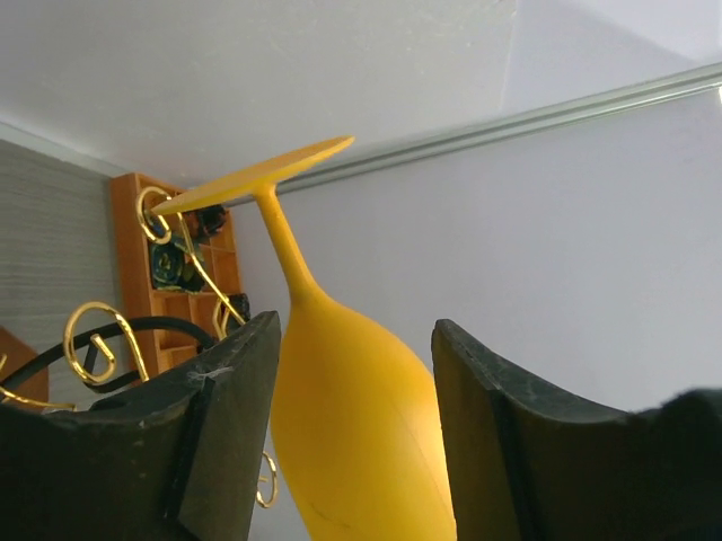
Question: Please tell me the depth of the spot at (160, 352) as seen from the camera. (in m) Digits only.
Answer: 0.604

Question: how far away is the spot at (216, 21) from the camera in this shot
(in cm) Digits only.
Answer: 41.2

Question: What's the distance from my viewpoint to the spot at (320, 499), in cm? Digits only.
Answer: 16.0

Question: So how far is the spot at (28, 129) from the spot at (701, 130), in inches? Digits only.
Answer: 38.2

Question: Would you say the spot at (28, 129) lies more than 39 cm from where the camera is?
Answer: yep

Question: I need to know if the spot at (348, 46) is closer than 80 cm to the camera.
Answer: yep

